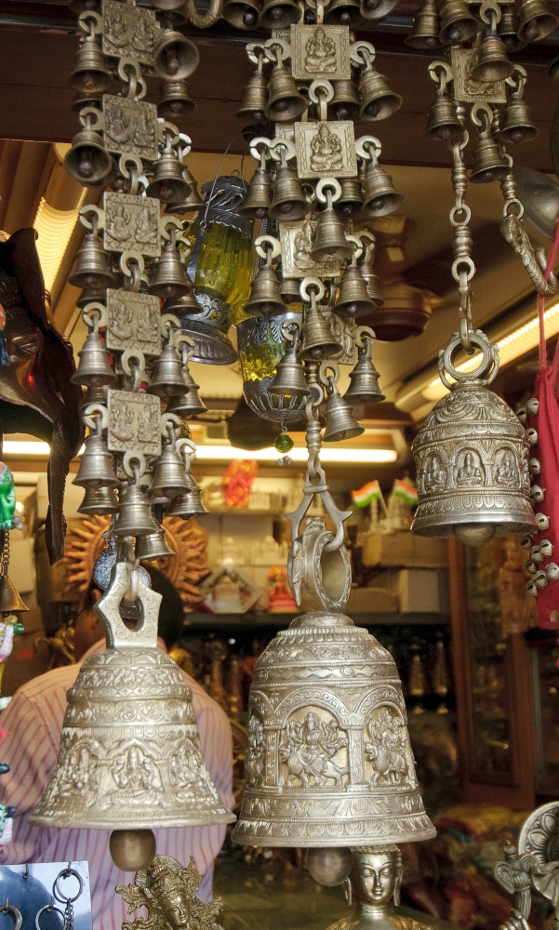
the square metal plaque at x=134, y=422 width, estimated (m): 0.041
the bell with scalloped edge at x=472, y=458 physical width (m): 0.088
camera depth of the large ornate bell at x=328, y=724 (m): 1.114
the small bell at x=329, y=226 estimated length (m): 0.060
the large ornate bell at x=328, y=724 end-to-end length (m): 0.236
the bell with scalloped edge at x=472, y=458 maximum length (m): 0.164
